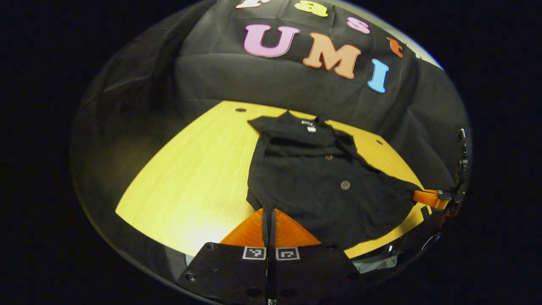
Estimate how far point column 319, row 248 lies from point column 230, row 108 in the physical scene. I need it in centimetres. Answer: Around 64.6 centimetres.
Now find how far point column 322, row 245 is from point column 347, row 104. I need it in centimetres. Answer: Around 89.2 centimetres.
Depth of point column 230, row 108 from the viewer, in centimetres? Answer: Around 58.0 centimetres.
I'm trying to figure out how much farther back point column 162, row 134 is than point column 206, row 165. Any idea, in centimetres? Answer: Around 34.8 centimetres.
Quick one: depth of point column 322, row 245, in centimetres? Answer: Around 6.7 centimetres.
depth of point column 322, row 174
I need it in centimetres. Answer: Around 29.4 centimetres.
Between point column 322, row 174 and point column 206, row 165, what's the distance, in centimetres? Answer: Around 26.2 centimetres.
Point column 319, row 248 or point column 347, row 104, farther from camera? Answer: Point column 347, row 104.
